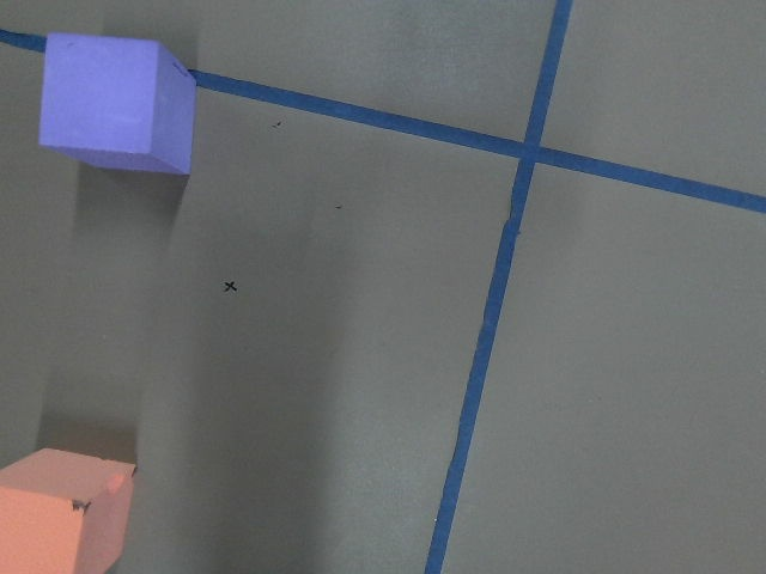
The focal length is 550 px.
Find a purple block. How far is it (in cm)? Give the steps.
Position in the image: (117, 95)
Endpoints: (113, 167), (123, 38)
Size in the image = √((123 - 113)² + (167 - 38)²) = 129 px
Real size ≈ 7.4 cm
Distance = focal length · real size / size in the image = 550 · 7.4 / 129 = 31.6 cm
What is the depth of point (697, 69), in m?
0.35
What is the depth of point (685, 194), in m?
0.35
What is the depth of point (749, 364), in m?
0.35
